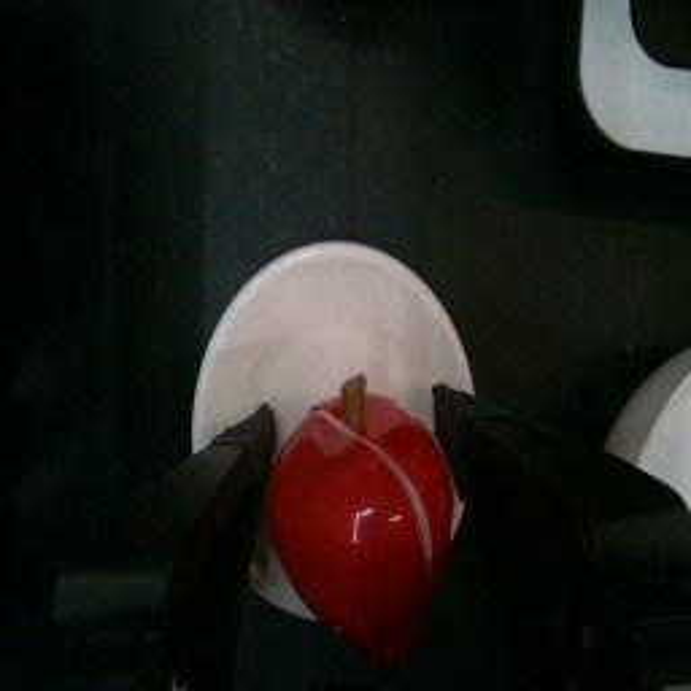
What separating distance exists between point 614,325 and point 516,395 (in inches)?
1.61

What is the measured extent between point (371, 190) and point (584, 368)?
0.301ft

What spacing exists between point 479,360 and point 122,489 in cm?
13.3

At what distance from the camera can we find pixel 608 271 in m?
0.154

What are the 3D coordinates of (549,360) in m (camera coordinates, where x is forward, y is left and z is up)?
(0.154, -0.074, -0.003)

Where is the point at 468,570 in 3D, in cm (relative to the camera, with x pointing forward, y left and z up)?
(15.7, -4.5, -6.2)

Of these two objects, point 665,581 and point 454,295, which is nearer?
point 665,581

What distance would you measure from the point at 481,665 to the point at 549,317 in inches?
4.00

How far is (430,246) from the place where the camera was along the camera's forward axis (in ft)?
0.496

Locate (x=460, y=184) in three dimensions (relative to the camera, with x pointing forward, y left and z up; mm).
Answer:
(151, -40, 44)

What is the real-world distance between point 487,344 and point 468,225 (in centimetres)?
3.3

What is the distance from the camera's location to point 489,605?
15.9cm

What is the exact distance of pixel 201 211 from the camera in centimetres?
14.8

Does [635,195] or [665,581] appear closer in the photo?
[665,581]

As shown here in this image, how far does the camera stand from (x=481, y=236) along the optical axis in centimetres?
15.2

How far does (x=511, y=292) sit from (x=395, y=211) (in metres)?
0.047

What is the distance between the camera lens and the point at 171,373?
15.0 cm

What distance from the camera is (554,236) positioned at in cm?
15.2

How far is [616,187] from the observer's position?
0.503 ft

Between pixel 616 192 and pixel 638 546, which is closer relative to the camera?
pixel 638 546

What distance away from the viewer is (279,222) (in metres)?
0.149
